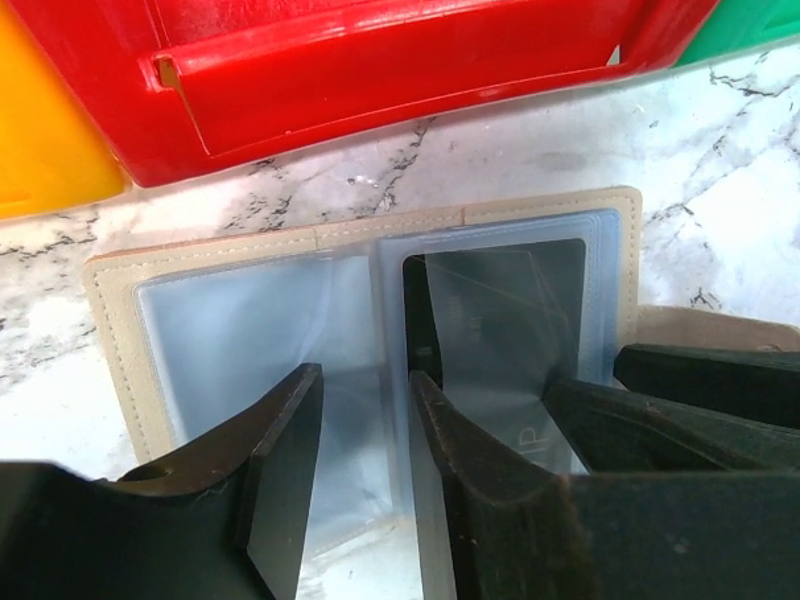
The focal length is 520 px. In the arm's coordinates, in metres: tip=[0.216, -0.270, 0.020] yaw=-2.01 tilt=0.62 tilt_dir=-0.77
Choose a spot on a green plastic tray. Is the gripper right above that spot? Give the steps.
Green plastic tray: pixel (745, 21)
Spot straight below the gripper: (355, 378)
Error right in the picture ~ 0.079 m
Error up in the picture ~ 0.089 m
Picture right, in the arm's axes = (cos(yaw), sin(yaw)) = (cos(-2.01), sin(-2.01)) = (-0.425, -0.905)
Picture up, in the arm's axes = (-sin(yaw), cos(yaw)) = (0.905, -0.425)
Move = error right * picture right + error up * picture up = 0.079 * (-0.425, -0.905) + 0.089 * (0.905, -0.425) = (0.047, -0.109) m
Target = tip + move = (0.216, -0.270) + (0.047, -0.109) = (0.263, -0.379) m
Length of the move = sqrt(0.047**2 + (-0.109)**2) = 0.119 m
Lined up (within 0.02 m)? 0.119 >= 0.02, so no
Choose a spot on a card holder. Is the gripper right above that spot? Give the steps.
Card holder: pixel (202, 323)
Spot straight below the gripper: (355, 378)
Error right in the picture ~ -0.042 m
Error up in the picture ~ 0.020 m
Picture right, in the arm's axes = (cos(yaw), sin(yaw)) = (cos(-2.01), sin(-2.01)) = (-0.425, -0.905)
Picture up, in the arm's axes = (-sin(yaw), cos(yaw)) = (0.905, -0.425)
Move = error right * picture right + error up * picture up = -0.042 * (-0.425, -0.905) + 0.020 * (0.905, -0.425) = (0.036, 0.030) m
Target = tip + move = (0.216, -0.270) + (0.036, 0.030) = (0.252, -0.240) m
Length of the move = sqrt(0.036**2 + 0.030**2) = 0.047 m
Lined up (within 0.02 m)? 0.047 >= 0.02, so no
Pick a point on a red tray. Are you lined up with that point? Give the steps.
Red tray: pixel (200, 85)
Spot straight below the gripper: (355, 378)
Error right in the picture ~ -0.033 m
Error up in the picture ~ 0.074 m
Picture right, in the arm's axes = (cos(yaw), sin(yaw)) = (cos(-2.01), sin(-2.01)) = (-0.425, -0.905)
Picture up, in the arm's axes = (-sin(yaw), cos(yaw)) = (0.905, -0.425)
Move = error right * picture right + error up * picture up = -0.033 * (-0.425, -0.905) + 0.074 * (0.905, -0.425) = (0.081, -0.002) m
Target = tip + move = (0.216, -0.270) + (0.081, -0.002) = (0.297, -0.272) m
Length of the move = sqrt(0.081**2 + (-0.002)**2) = 0.081 m
Lined up (within 0.02 m)? 0.081 >= 0.02, so no
